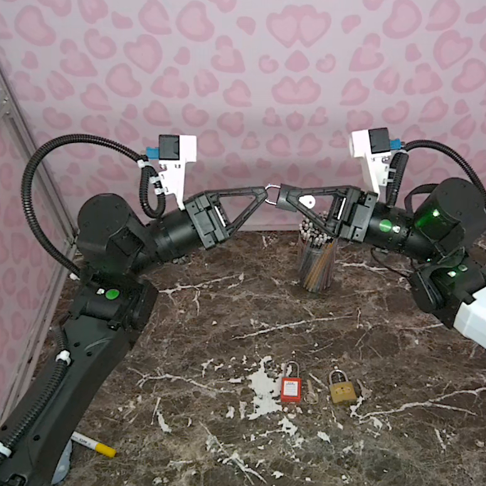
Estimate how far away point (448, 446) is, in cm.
87.2
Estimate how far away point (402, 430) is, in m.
0.889
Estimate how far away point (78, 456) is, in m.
0.864
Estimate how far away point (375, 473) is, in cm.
84.4
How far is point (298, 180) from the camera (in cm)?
115.9
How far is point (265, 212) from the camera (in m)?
0.608
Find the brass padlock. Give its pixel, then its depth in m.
(342, 390), 0.929 m
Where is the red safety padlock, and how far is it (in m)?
(292, 389), 0.925 m
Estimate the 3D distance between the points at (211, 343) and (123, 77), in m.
0.580
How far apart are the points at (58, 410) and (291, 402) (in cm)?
55.2
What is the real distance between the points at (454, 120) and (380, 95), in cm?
18.3
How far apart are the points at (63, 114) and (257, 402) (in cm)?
73.5
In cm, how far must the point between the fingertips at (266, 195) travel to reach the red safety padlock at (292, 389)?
46.6
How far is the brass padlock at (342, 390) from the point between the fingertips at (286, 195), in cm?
48.6
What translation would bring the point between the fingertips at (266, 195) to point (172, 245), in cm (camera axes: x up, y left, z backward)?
-6.6, 11.4, 3.5
